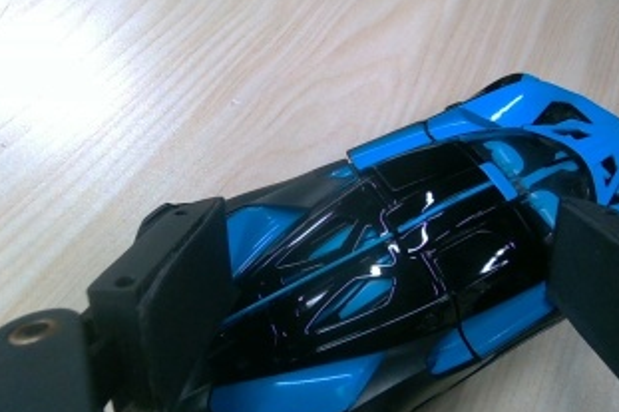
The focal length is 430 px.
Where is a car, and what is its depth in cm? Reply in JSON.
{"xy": [391, 247], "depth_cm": 10.1}
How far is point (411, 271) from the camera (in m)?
0.099
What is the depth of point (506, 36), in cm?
18.3
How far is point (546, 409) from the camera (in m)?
0.113
